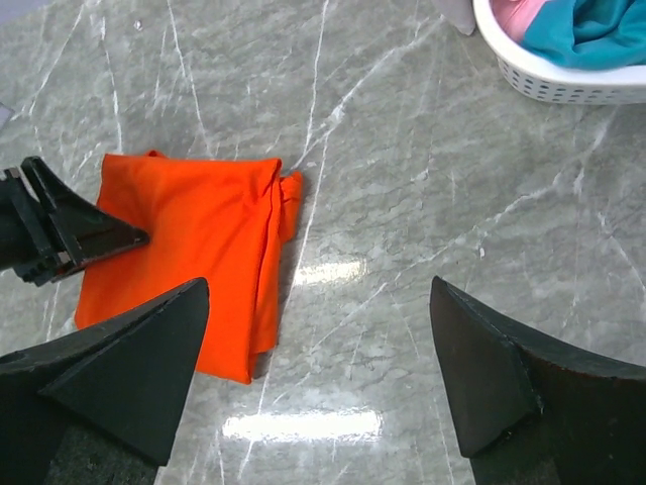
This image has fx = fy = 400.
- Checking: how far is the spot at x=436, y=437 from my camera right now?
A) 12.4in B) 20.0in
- A
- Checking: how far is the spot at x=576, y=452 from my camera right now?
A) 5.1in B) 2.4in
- B
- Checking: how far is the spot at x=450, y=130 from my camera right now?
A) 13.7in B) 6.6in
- A
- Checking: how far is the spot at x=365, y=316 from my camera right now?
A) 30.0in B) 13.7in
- B
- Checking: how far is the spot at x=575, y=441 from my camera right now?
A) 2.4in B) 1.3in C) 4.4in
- A
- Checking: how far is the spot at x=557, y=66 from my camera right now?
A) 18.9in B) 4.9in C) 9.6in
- C
